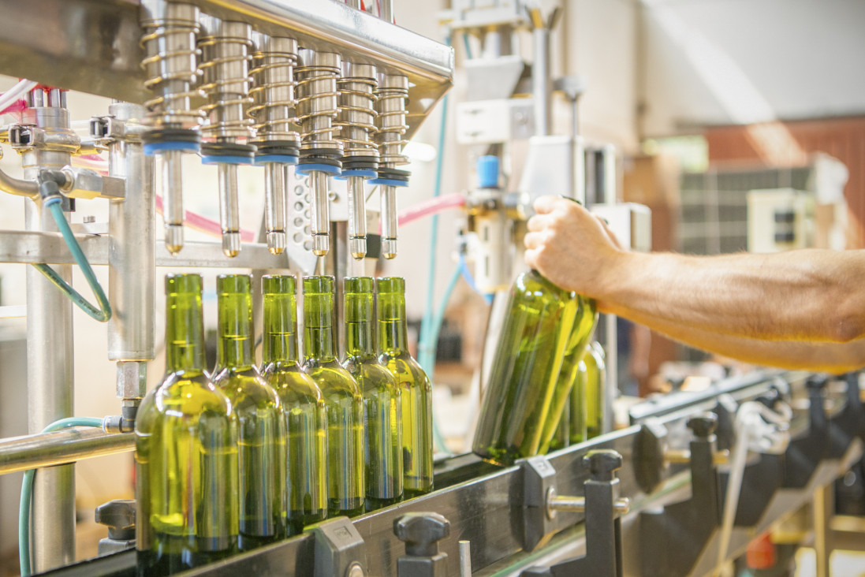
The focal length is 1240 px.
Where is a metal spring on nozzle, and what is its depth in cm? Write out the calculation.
Position in the image: (172, 68)
Endpoints: (171, 125), (173, 2)
Size in the image = sqrt((173 - 171)**2 + (125 - 2)**2) = 123 px
True size ~ 12.2 cm
Distance = focal length * true size / size in the image = 1240 * 12.2 / 123 = 123.0 cm
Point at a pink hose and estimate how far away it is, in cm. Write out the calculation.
Position in the image: (205, 223)
Endpoints: (157, 206), (253, 240)
Size in the image = sqrt((253 - 157)**2 + (240 - 206)**2) = 102 px
True size ~ 15.1 cm
Distance = focal length * true size / size in the image = 1240 * 15.1 / 102 = 183.6 cm
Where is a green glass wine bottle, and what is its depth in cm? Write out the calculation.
Position in the image: (250, 417)
Endpoints: (229, 274), (268, 541)
Size in the image = sqrt((268 - 229)**2 + (541 - 274)**2) = 270 px
True size ~ 28.2 cm
Distance = focal length * true size / size in the image = 1240 * 28.2 / 270 = 129.5 cm
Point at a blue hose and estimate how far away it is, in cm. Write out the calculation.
Position in the image: (81, 263)
Endpoints: (46, 201), (100, 322)
Size in the image = sqrt((100 - 46)**2 + (322 - 201)**2) = 133 px
True size ~ 15.0 cm
Distance = focal length * true size / size in the image = 1240 * 15.0 / 133 = 139.8 cm
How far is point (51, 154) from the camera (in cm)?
147.7
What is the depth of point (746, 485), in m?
2.357
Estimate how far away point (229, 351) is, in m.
1.303
